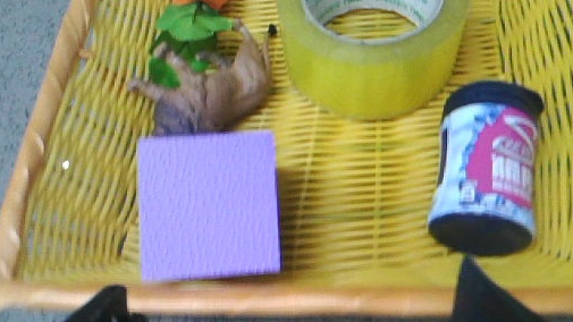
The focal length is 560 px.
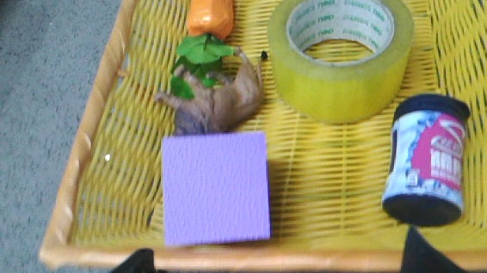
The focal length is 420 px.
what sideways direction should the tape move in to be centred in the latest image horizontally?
left
